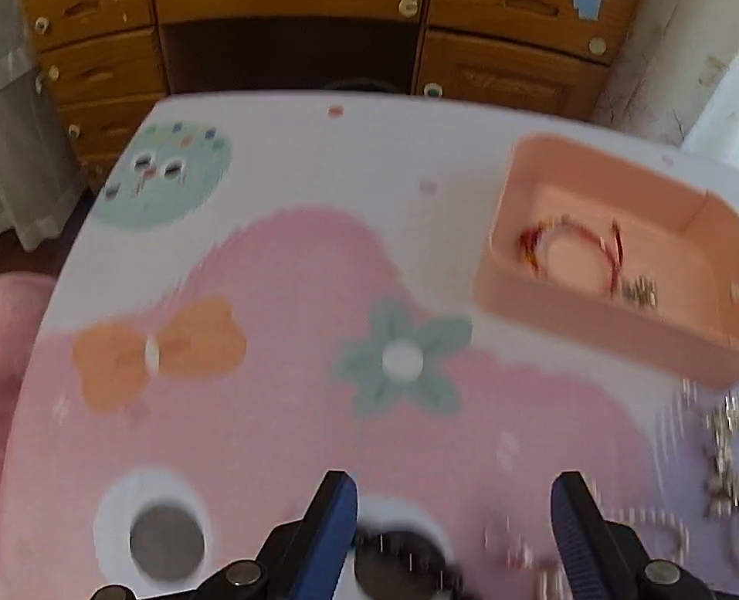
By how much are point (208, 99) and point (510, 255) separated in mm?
301

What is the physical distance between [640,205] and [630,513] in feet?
0.717

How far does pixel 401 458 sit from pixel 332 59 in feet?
2.691

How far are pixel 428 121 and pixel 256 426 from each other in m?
0.269

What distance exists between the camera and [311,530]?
0.293 feet

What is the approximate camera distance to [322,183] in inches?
12.64

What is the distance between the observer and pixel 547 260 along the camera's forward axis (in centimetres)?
28.3

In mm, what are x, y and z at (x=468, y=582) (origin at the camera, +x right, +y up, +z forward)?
(41, -127, 183)

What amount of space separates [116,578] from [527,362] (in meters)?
0.247

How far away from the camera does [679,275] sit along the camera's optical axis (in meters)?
0.283

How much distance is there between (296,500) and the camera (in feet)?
0.677

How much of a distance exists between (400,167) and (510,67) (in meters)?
0.572

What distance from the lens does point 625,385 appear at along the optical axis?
23.7 cm

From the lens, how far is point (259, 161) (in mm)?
336

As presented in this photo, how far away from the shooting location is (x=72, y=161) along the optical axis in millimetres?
1098

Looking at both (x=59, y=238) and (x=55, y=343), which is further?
(x=59, y=238)

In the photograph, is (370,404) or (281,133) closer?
(370,404)

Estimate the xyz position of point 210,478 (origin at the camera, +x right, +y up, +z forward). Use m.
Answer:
(-0.081, -0.084, 0.212)

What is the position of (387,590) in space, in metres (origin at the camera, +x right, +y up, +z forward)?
(0.003, -0.128, 0.183)

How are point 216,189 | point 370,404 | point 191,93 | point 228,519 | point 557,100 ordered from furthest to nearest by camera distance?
point 191,93, point 557,100, point 216,189, point 370,404, point 228,519

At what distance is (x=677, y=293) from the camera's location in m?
0.273

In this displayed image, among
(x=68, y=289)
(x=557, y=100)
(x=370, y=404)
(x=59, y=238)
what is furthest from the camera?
(x=59, y=238)

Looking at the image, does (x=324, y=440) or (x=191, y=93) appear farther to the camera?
(x=191, y=93)
